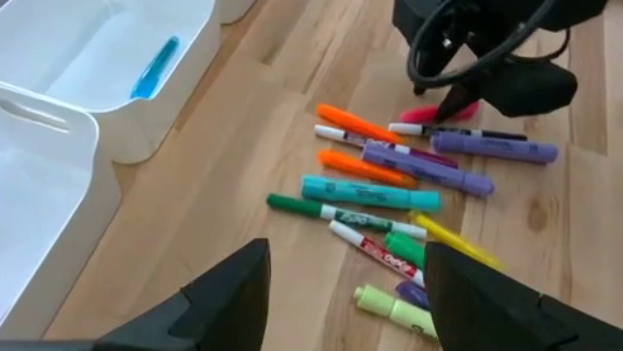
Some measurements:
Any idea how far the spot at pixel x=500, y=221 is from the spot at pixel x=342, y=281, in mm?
~156 mm
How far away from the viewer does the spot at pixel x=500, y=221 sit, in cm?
~36.1 cm
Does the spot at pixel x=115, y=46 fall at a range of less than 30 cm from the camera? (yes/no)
no
